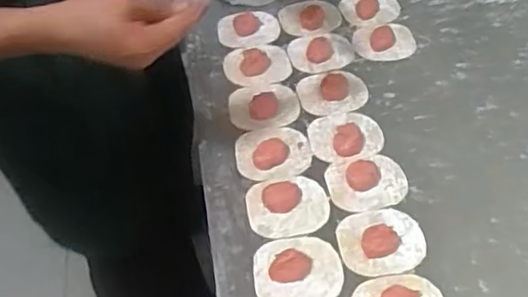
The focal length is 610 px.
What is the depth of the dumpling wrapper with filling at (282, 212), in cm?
66.2
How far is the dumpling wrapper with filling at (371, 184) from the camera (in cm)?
68.4
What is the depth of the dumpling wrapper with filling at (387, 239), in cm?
62.6
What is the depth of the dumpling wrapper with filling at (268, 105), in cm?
76.5
